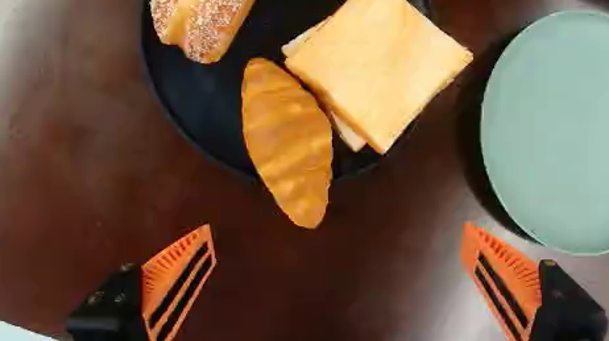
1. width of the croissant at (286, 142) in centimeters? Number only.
6.4
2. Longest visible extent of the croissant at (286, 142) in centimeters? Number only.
11.8
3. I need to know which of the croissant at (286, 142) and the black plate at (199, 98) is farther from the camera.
black plate
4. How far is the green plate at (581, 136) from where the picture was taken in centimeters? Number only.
33.2
